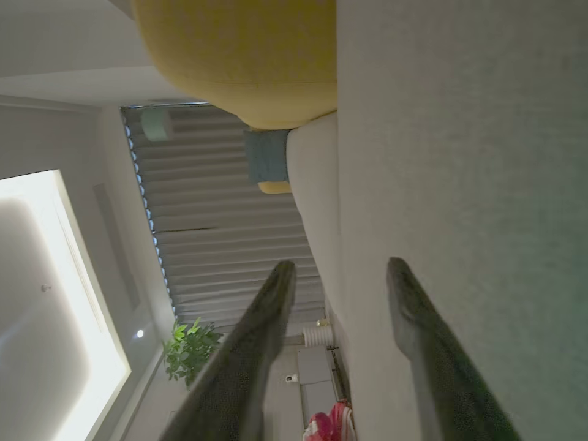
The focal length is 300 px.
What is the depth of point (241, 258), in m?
4.007
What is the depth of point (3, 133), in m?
2.095
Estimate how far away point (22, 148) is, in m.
2.266
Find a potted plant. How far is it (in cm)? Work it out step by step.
Pixel: (193, 343)
Endpoints: (175, 378), (200, 326)
Size in the image = √((200 − 175)² + (378 − 326)²) = 58 px
Real size ≈ 62.2 cm
Distance = focal length × real size ÷ size in the image = 300 × 62.2 ÷ 58 = 321.7 cm
